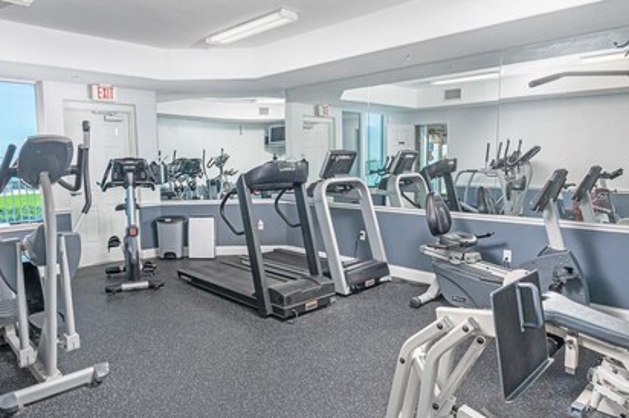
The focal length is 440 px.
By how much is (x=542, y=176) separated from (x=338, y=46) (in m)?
2.59

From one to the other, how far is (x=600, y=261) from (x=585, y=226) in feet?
1.01

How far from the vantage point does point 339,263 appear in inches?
178

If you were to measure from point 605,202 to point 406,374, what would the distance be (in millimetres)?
3554

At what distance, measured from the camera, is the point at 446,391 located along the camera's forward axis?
1.82 m

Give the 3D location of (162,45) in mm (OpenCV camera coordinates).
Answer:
(-1847, -1980, 5156)

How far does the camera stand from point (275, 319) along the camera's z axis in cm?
393

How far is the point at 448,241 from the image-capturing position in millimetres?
4148

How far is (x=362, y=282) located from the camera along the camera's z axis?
4660 millimetres

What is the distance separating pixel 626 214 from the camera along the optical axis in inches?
175

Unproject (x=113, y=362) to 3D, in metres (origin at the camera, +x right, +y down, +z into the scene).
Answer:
(-1.45, 1.11, 3.02)

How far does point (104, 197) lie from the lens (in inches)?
229

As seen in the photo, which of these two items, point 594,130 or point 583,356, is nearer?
point 583,356

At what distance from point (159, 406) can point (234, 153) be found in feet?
23.9

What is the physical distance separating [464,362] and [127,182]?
13.3 feet

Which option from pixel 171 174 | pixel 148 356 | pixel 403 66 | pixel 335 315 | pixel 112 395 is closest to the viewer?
pixel 112 395

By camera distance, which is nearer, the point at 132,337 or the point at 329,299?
the point at 132,337

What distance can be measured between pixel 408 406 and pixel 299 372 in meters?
1.11

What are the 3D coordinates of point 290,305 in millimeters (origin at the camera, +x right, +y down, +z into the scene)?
(-226, 870, 3907)

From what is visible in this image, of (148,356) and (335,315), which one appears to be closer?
(148,356)

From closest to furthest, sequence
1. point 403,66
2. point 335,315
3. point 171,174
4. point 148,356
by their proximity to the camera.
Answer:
point 148,356, point 335,315, point 403,66, point 171,174

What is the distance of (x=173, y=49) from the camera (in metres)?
5.35

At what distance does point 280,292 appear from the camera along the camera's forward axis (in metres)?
4.00
